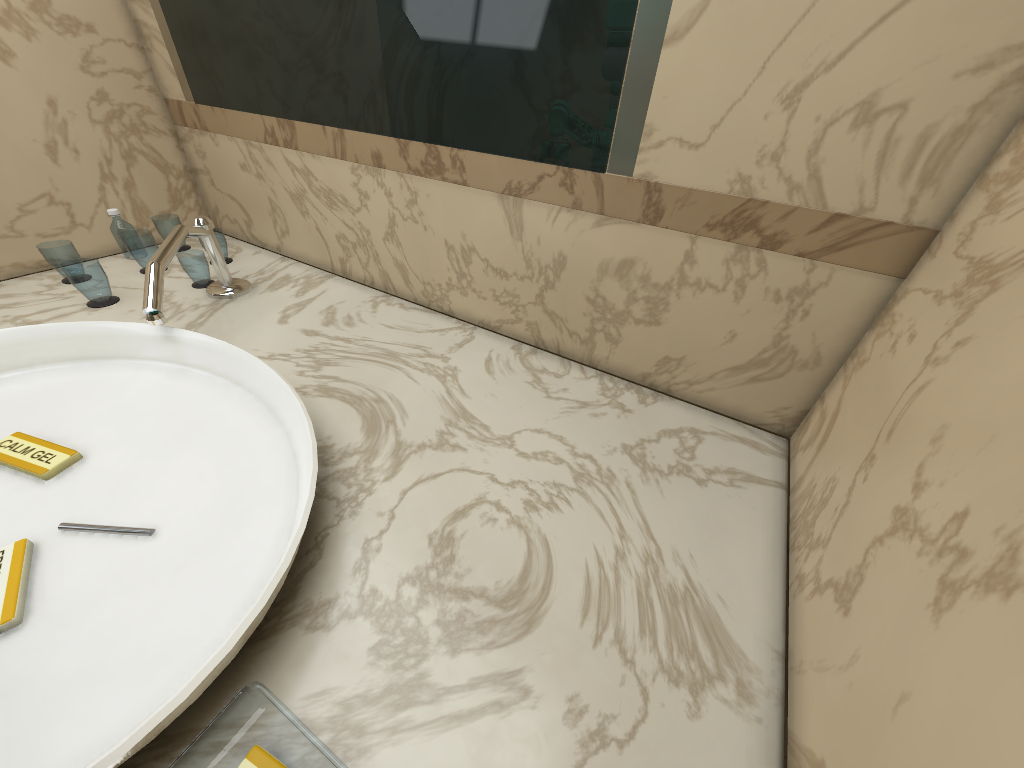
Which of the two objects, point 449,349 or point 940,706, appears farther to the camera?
point 449,349

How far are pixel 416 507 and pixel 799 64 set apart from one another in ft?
2.63

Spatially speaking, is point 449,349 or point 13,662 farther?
point 449,349

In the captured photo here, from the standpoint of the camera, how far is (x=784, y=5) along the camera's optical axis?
49.2 cm

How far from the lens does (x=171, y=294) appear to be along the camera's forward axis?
1060 mm

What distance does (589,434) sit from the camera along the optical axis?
744 millimetres

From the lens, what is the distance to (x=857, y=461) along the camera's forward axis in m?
0.49

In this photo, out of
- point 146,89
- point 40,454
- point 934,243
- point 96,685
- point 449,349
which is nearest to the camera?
point 96,685

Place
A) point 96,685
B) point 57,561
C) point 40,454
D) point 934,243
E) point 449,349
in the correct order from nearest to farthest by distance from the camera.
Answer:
point 96,685, point 57,561, point 934,243, point 40,454, point 449,349

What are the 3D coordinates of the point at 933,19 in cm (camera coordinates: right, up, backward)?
(47.5, 41.1, -44.3)

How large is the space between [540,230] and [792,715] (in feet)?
2.66

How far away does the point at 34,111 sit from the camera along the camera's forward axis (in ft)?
3.31

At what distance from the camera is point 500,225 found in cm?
85.0

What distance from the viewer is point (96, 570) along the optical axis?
0.49 metres

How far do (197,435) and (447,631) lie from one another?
0.54 meters

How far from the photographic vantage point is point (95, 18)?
104.0 centimetres

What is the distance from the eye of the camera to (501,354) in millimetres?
936

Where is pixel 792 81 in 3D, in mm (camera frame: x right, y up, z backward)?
(373, 402, -522)

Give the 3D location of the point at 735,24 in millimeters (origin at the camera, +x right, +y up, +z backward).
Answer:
(297, 477, -522)

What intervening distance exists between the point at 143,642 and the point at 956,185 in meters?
1.11

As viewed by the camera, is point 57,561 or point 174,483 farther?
point 174,483

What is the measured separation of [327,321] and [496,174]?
0.55 m

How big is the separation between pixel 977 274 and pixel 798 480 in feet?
1.19
